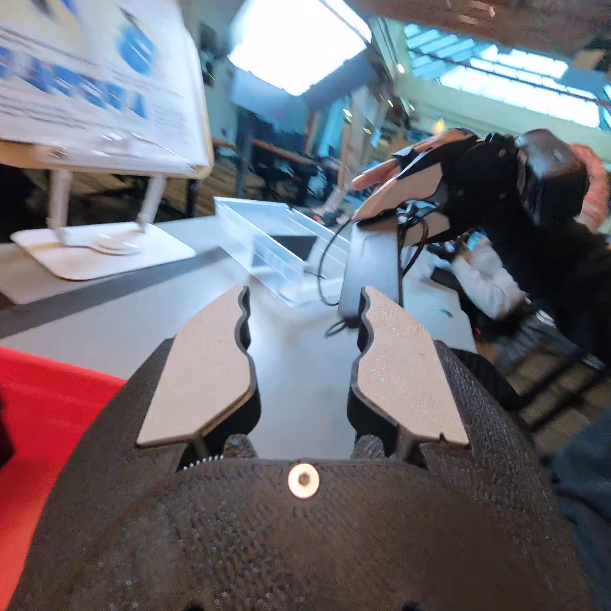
What distance separates the spot at pixel (x=206, y=101) from the camera? Use a full sentence.
The distance between the lens and the spot at pixel (x=206, y=101) is 495.8cm.

How far is the spot at pixel (x=206, y=101) located from the spot at pixel (x=150, y=206)? Use a full sentence.
The spot at pixel (x=150, y=206) lies at a distance from the spot at pixel (x=206, y=101) of about 604.5cm.

What's the depth of the white table near (x=132, y=324) in this frame? Use a full sentence.
From the lens, the white table near (x=132, y=324) is about 33.6cm away.

Find which of the spot at pixel (x=150, y=206) and the spot at pixel (x=67, y=107) lies farther from the camera. Use a full sentence.
Of the two, the spot at pixel (x=150, y=206) and the spot at pixel (x=67, y=107), the farther is the spot at pixel (x=150, y=206).

Does the spot at pixel (x=247, y=363) or the spot at pixel (x=83, y=194) sit farther from the camera? Use a full sentence.
Of the two, the spot at pixel (x=247, y=363) and the spot at pixel (x=83, y=194), the farther is the spot at pixel (x=83, y=194).

Hey, which is nearer the camera, the spot at pixel (x=207, y=57) or the spot at pixel (x=61, y=28)? Use a full sentence.
Between the spot at pixel (x=207, y=57) and the spot at pixel (x=61, y=28), the one that comes first in depth is the spot at pixel (x=61, y=28).

From the spot at pixel (x=83, y=194), how far is the white table near (x=132, y=324)? Use a full sentence.
The actual distance between the spot at pixel (x=83, y=194) and the white table near (x=132, y=324) is close to 248.1cm.

